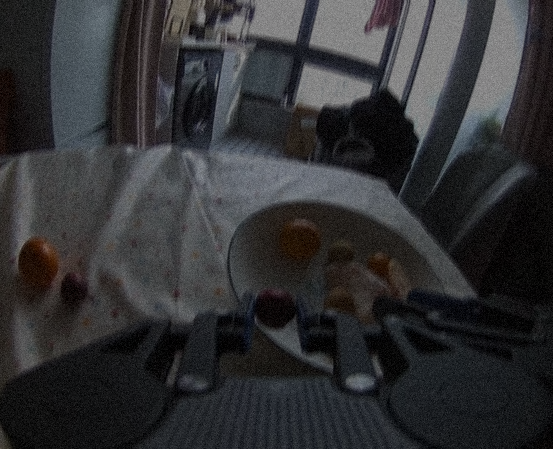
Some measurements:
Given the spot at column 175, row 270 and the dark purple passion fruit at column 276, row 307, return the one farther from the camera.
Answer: the spot at column 175, row 270
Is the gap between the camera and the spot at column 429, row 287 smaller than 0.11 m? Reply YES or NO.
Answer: NO
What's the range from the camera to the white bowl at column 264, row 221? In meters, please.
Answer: approx. 0.275 m
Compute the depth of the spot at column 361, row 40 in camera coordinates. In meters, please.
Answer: approx. 2.142 m
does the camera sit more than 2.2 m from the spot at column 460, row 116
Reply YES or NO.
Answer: NO
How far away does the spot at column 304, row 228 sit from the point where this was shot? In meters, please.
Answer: approx. 0.266 m
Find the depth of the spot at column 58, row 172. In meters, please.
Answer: approx. 0.332 m
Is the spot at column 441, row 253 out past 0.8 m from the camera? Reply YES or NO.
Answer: NO
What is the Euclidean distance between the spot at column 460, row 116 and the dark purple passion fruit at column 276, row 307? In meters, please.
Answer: approx. 1.253 m
